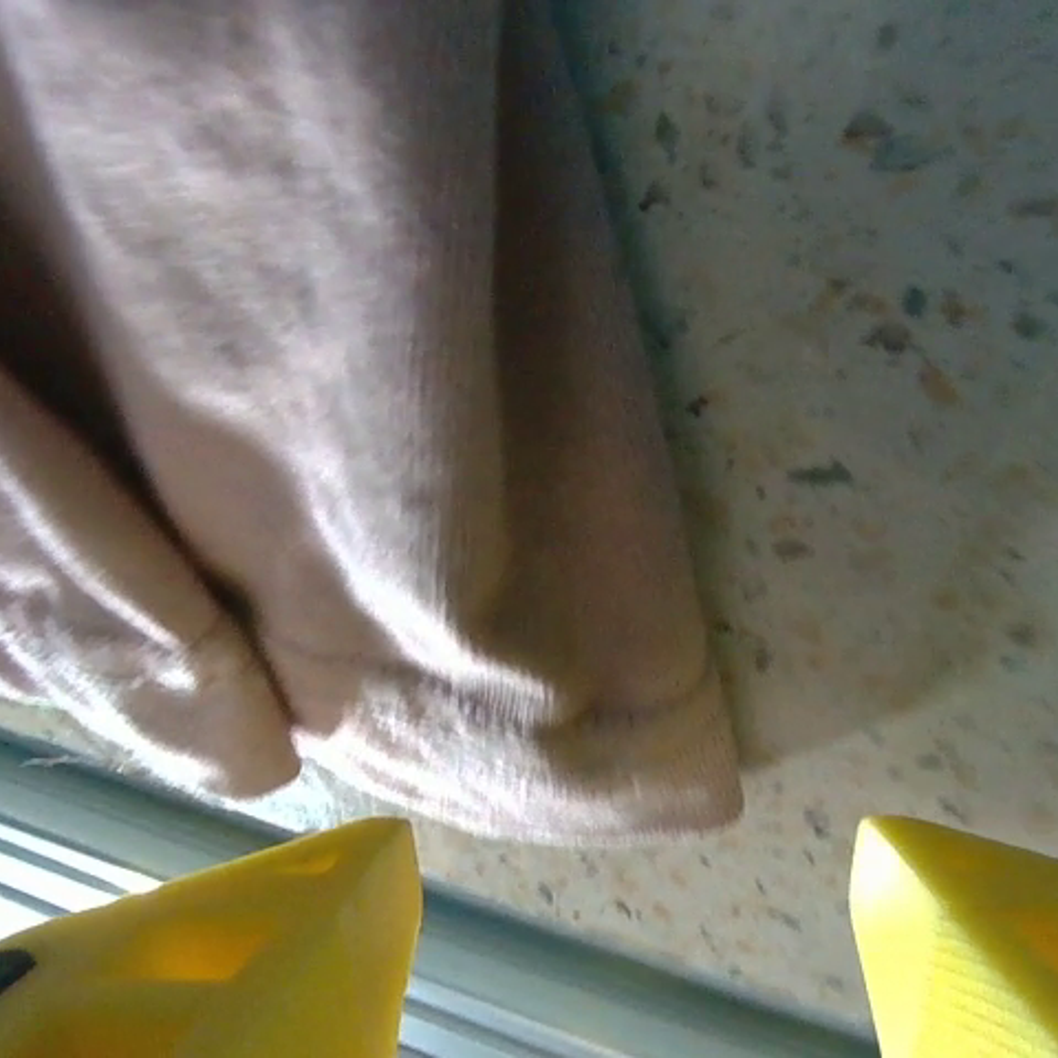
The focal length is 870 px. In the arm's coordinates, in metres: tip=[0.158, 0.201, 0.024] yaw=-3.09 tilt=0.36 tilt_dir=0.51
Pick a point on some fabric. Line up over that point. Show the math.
Fabric: pixel (292, 472)
Going straight down, the gripper lands at: (649, 814)
Gap right in the picture ≈ -0.035 m
Gap up in the picture ≈ 0.040 m
Picture right, in the arm's axes = (cos(yaw), sin(yaw)) = (cos(-3.09), sin(-3.09)) = (-0.999, -0.052)
Picture up, in the arm's axes = (-sin(yaw), cos(yaw)) = (0.052, -0.999)
Move = gap right · picture right + gap up · picture up = -0.035 · (-0.999, -0.052) + 0.040 · (0.052, -0.999) = (0.037, -0.038) m
Goal = tip + move = (0.158, 0.201) + (0.037, -0.038) = (0.195, 0.163) m
Distance to move = √(0.037² + (-0.038)²) = 0.053 m
Lined up before moving (within 0.02 m)? 0.053 ≥ 0.02, so no
